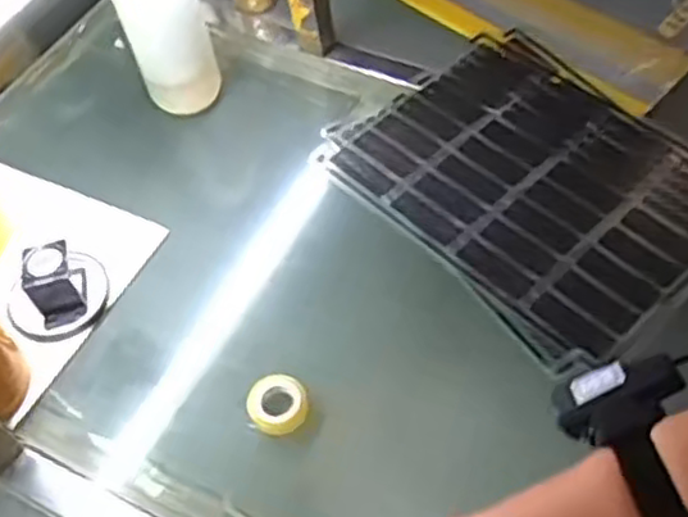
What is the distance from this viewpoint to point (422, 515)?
1.888 ft

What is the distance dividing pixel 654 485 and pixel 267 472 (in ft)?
0.944

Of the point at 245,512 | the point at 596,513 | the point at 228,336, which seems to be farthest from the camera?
the point at 228,336

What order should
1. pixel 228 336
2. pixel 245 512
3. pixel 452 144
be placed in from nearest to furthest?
pixel 245 512 → pixel 228 336 → pixel 452 144

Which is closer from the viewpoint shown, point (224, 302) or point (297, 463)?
point (297, 463)

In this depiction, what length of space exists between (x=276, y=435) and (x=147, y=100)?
1.283 ft

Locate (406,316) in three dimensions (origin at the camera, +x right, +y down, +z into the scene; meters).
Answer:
(0.051, 0.046, 0.652)

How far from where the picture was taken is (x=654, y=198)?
0.709 m

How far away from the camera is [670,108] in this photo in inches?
34.07

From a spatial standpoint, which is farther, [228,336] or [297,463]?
[228,336]

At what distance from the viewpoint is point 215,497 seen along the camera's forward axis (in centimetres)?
59.6

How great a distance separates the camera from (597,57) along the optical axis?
82.9 centimetres

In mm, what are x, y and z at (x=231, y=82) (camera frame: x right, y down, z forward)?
(-118, -183, 855)

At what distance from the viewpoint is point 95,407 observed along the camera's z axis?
0.649m

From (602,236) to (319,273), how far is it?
242 mm

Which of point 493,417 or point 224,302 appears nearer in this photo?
point 493,417

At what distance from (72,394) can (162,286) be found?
4.63 inches

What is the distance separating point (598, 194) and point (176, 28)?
0.417 meters

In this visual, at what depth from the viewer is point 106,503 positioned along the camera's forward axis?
0.595m

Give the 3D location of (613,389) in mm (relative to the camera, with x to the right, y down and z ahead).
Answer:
(144, 70, 431)

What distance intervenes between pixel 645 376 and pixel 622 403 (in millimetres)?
20

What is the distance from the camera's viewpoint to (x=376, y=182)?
74.8cm

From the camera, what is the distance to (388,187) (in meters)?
0.745
